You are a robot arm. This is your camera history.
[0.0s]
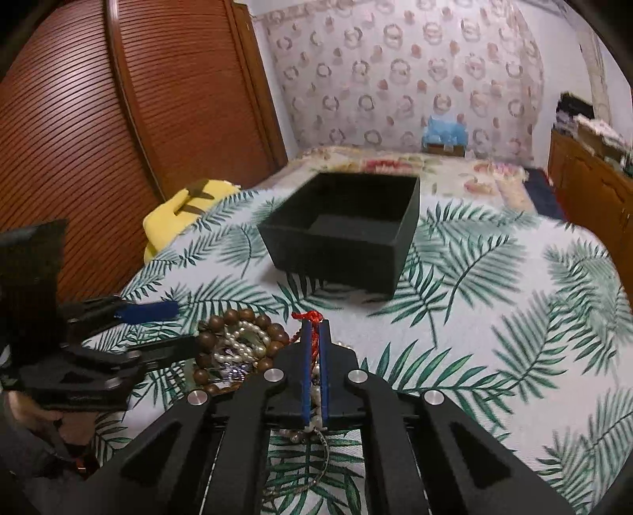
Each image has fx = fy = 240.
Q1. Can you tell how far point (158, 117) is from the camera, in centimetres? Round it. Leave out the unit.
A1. 67

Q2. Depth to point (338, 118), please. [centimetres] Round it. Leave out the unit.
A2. 186

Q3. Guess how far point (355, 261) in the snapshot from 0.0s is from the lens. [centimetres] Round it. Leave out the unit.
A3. 19

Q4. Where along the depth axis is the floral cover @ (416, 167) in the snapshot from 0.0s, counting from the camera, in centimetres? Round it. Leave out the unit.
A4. 107

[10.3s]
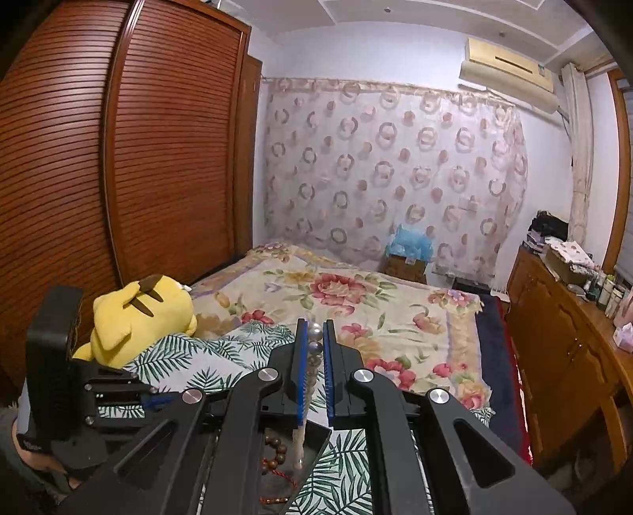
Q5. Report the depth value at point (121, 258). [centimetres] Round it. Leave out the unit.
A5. 72

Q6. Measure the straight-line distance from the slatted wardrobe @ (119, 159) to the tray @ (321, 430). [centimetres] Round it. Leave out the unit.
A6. 98

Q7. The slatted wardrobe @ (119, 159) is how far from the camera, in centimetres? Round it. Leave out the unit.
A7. 59

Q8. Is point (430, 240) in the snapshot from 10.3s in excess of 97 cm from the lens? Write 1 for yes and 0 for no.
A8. 1

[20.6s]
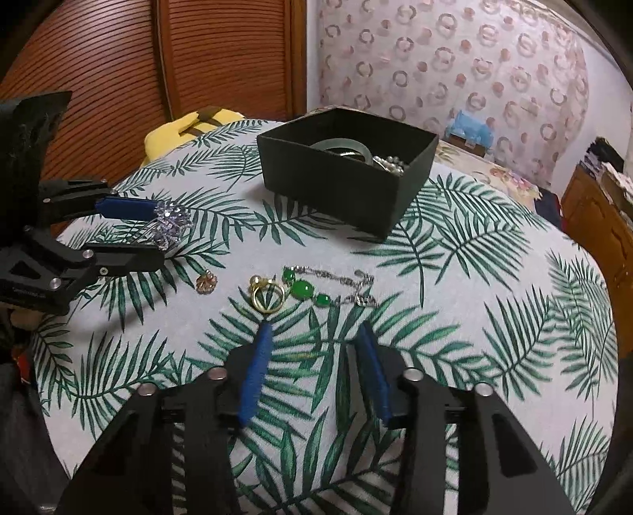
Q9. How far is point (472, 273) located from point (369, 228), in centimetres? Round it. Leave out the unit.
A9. 9

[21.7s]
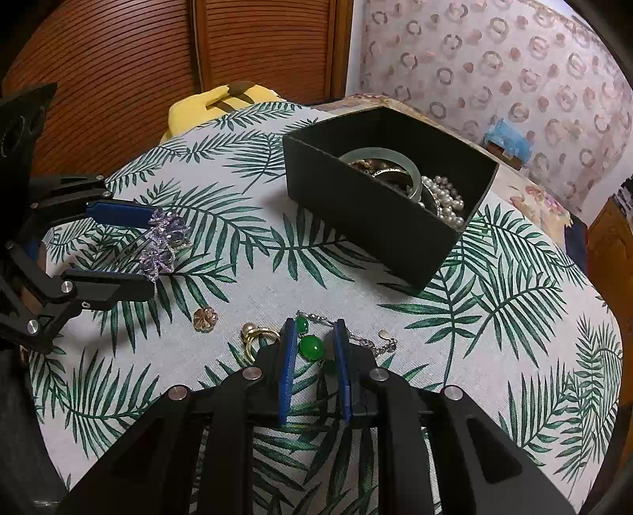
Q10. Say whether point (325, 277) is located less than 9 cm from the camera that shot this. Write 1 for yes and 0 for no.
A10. 0

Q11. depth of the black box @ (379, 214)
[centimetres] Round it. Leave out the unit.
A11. 13

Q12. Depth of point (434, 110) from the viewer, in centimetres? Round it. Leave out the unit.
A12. 150

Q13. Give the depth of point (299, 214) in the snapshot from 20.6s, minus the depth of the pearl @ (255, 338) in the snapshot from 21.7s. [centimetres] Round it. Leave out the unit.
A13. 7

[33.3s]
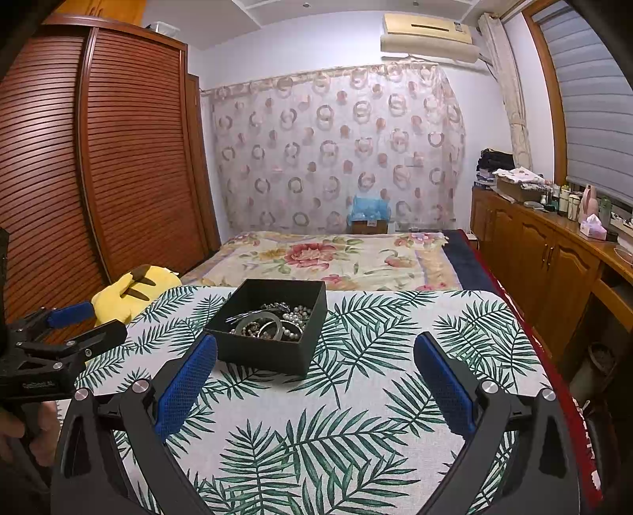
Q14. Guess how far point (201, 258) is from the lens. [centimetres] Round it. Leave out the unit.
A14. 138

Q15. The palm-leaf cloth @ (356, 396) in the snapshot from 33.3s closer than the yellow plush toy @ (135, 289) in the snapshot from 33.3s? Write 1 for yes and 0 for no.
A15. 1

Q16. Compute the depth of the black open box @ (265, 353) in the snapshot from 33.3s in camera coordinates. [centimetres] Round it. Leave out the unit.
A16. 26

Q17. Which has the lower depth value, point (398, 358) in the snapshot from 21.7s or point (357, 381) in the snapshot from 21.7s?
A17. point (357, 381) in the snapshot from 21.7s

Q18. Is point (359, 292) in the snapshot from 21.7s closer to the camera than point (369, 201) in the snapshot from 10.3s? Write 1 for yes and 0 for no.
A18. 1

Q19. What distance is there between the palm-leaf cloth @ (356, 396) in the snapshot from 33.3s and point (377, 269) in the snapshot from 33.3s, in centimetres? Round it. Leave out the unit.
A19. 89

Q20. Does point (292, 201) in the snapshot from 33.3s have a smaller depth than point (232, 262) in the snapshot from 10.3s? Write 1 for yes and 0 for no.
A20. 0

